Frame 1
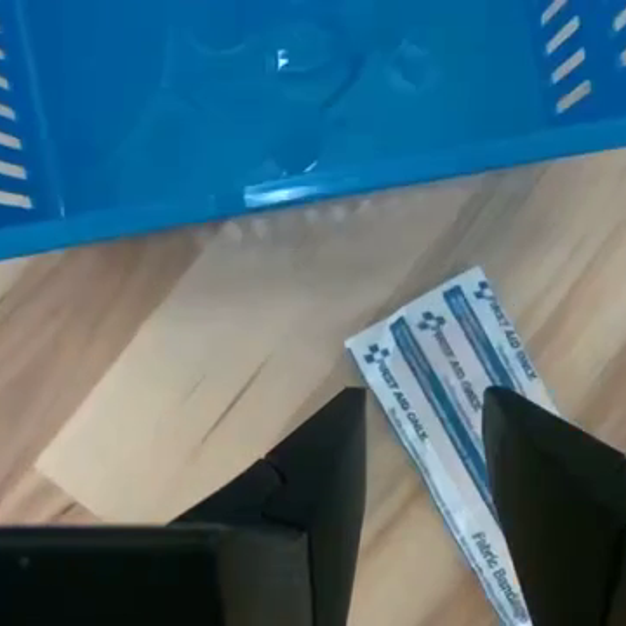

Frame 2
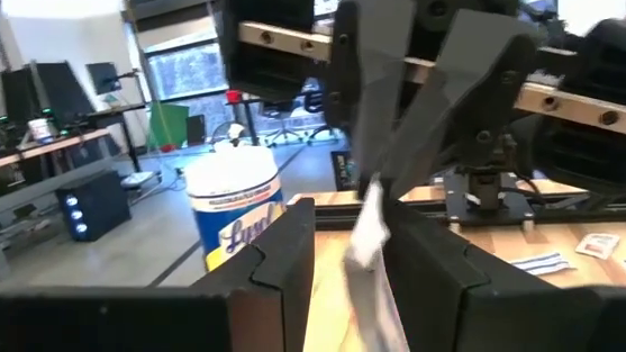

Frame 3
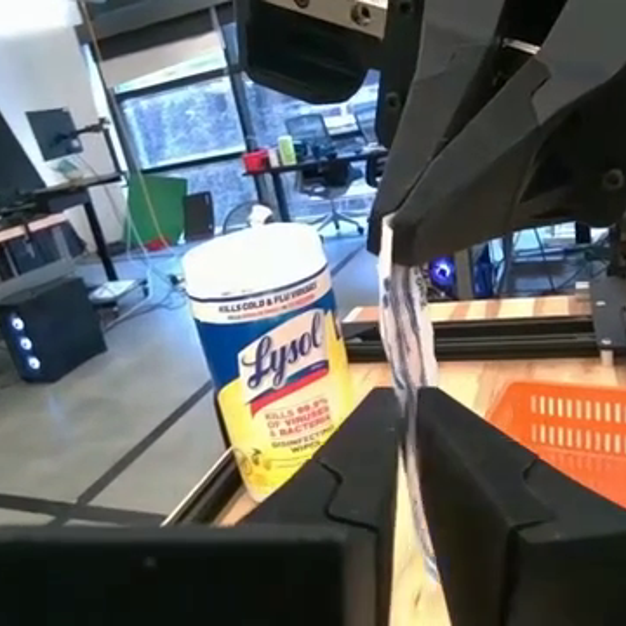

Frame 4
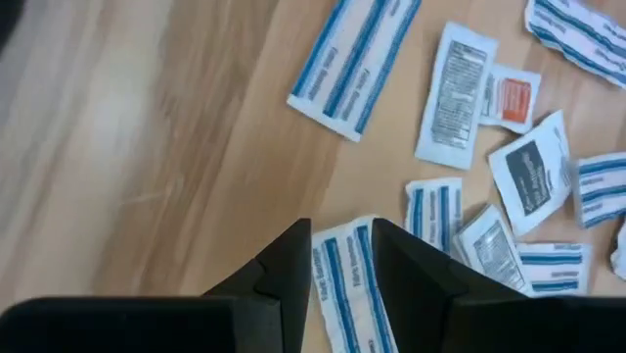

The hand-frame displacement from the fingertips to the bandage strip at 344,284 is 3 mm to the right, 36 mm down and 19 mm forward.
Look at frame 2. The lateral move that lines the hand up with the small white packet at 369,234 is 3 mm to the right.
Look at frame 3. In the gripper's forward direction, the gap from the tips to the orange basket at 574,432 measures 293 mm.
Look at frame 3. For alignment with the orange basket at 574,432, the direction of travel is right.
